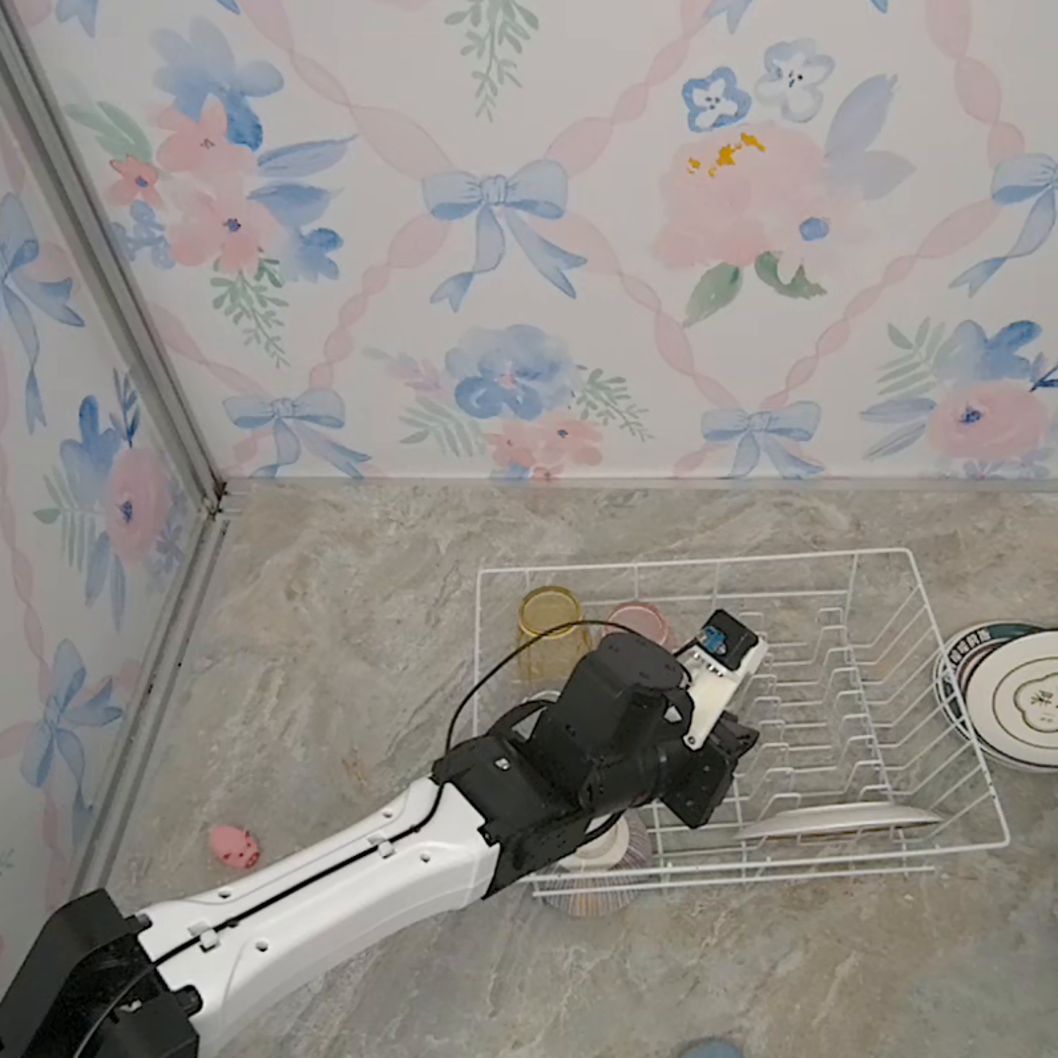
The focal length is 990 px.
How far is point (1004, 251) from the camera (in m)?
1.03
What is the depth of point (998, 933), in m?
0.88
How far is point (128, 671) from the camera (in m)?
1.09
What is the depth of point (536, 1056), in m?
0.82
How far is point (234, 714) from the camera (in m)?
1.02
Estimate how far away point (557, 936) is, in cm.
88.3
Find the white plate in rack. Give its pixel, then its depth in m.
(852, 815), 0.818 m
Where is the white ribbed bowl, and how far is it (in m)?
(608, 849), 0.853 m
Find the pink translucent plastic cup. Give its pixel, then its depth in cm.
(637, 616), 96.8 cm
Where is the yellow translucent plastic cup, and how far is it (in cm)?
(548, 609), 98.8 cm
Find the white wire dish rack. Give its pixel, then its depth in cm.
(871, 746), 98.0 cm
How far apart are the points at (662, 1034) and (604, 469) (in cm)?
67.7
